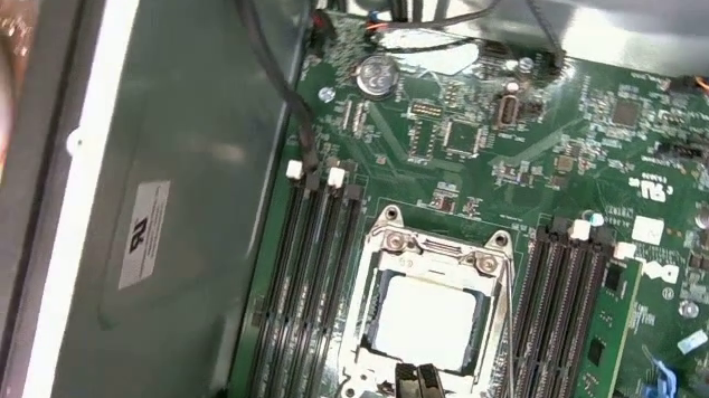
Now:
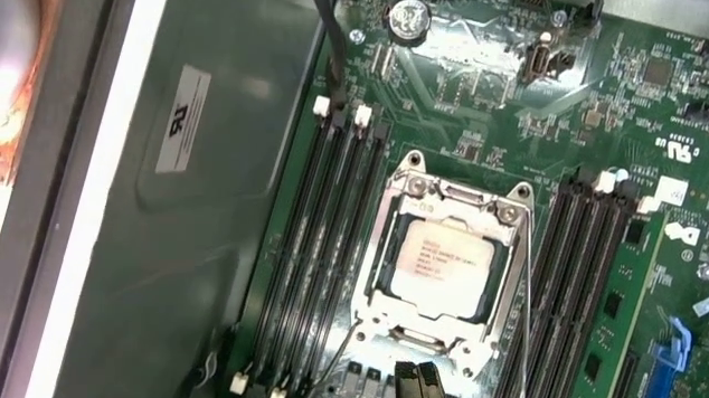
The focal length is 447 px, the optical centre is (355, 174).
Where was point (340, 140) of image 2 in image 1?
[316, 200]
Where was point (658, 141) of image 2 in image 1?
[631, 181]
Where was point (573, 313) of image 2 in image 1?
[558, 359]
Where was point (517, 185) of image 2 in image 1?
[494, 233]
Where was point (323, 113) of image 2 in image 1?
[297, 176]
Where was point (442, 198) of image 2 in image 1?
[421, 252]
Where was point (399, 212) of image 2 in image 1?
[379, 269]
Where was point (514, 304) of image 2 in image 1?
[500, 352]
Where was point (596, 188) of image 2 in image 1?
[572, 236]
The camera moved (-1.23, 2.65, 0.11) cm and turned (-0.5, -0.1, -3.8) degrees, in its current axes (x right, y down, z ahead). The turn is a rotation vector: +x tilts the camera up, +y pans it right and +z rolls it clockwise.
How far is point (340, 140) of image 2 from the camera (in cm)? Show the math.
In image 1: (316, 200)
Lens distortion: small
Corrected for the turn = (316, 200) rotated by (0.5, 0.1, 3.8) degrees = (315, 193)
Parallax in y = 193 − 140 = 53 px
Pixels from centre = 193 − 174 = 19 px
Depth = (focal length × move down − pixels from centre × move ahead) / parallax = (447 × 2.65 − 19 × 0.11) / 53 = (1184.55 − 2.09) / 53 = 1182.46 / 53 = 22.3 cm
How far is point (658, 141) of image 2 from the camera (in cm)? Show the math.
In image 1: (631, 181)
Lens distortion: small
Corrected for the turn = (631, 181) rotated by (0.5, 0.1, 3.8) degrees = (631, 195)
Parallax in y = 195 − 141 = 54 px
Pixels from centre = 195 − 174 = 21 px
Depth = (focal length × move down − pixels from centre × move ahead) / parallax = (447 × 2.65 − 21 × 0.11) / 54 = (1184.55 − 2.31) / 54 = 1182.24 / 54 = 21.9 cm
